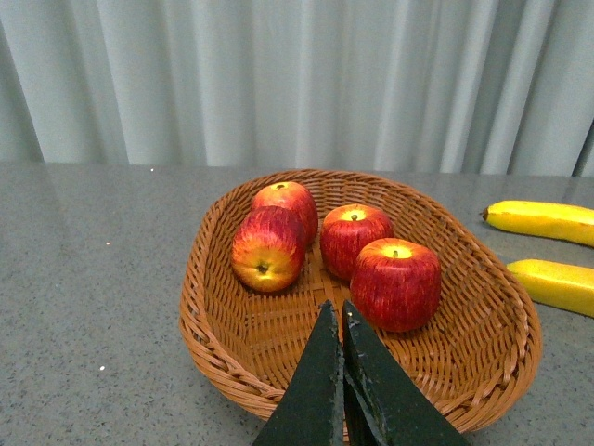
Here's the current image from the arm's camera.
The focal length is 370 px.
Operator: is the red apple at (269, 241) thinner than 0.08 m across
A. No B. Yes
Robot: B
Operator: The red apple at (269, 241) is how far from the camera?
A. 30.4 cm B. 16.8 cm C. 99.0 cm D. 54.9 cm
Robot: A
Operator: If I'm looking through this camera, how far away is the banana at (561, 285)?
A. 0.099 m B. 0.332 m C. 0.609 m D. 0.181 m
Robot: B
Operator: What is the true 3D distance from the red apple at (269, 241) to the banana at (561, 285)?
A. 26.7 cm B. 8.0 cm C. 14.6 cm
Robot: A
